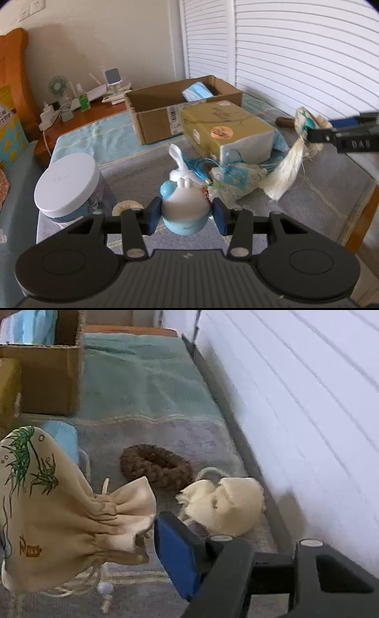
Q1. In this picture, how far from the camera is the small cream pouch @ (x=230, y=499)?
A: 0.239 meters B: 0.163 meters C: 0.350 meters
A1. A: 0.239 meters

Q2. Not the pixel distance, the real one: how far is the beige drawstring pouch @ (x=58, y=513) from the small cream pouch @ (x=230, y=499)?
A: 0.129 meters B: 0.015 meters C: 0.063 meters D: 0.031 meters
A2. A: 0.129 meters

Q3. Is the camera closer to the point at (x=316, y=416) than to the beige drawstring pouch @ (x=58, y=513)?
A: Yes B: No
A3. B: No

Q4. depth from camera for the point at (x=38, y=577)
A: 0.261 meters B: 0.058 meters C: 0.027 meters D: 0.123 meters
A4. D: 0.123 meters

